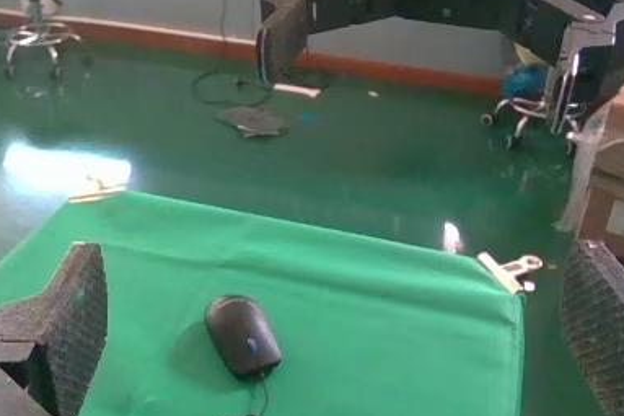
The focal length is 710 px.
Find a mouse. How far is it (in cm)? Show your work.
Position in the image: (245, 333)
Edge pixels: (224, 296), (262, 377)
Apparent size = √((262 − 224)² + (377 − 296)²) = 89 px
Actual size ≈ 9.4 cm
Depth = focal length × actual size / apparent size = 710 × 9.4 / 89 = 75.0 cm
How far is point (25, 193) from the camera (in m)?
2.436
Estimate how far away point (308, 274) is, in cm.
83.2
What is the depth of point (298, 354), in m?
0.721
